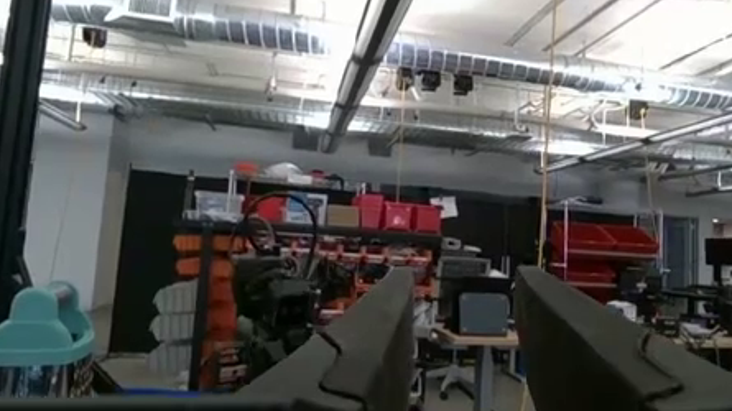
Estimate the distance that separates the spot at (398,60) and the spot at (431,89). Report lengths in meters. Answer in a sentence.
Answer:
I get 0.78 m.
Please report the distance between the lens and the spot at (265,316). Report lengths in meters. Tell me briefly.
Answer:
Looks like 0.63 m.
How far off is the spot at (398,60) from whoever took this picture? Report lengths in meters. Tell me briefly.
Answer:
Maybe 3.73 m.
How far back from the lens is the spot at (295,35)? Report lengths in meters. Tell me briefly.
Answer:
Around 3.50 m.
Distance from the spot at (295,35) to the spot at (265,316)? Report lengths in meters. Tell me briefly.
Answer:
Roughly 3.14 m in a straight line.
